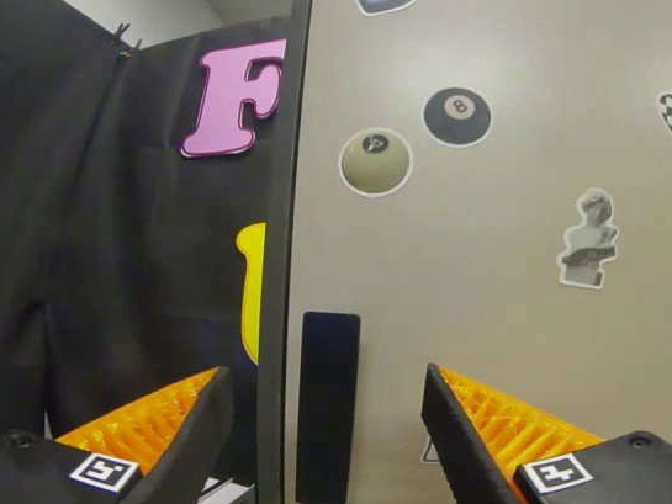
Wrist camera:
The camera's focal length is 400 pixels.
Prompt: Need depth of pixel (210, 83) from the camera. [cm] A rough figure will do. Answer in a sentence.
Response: Its depth is about 80 centimeters.

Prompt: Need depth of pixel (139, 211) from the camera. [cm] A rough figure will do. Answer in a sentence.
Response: Its depth is about 77 centimeters.

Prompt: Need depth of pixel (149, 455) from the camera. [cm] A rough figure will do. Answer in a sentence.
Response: Its depth is about 8 centimeters.

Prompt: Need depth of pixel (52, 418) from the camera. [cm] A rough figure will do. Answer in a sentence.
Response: Its depth is about 68 centimeters.

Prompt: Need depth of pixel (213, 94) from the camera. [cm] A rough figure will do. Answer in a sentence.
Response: Its depth is about 79 centimeters.

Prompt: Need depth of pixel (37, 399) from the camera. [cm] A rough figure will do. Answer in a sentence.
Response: Its depth is about 65 centimeters.

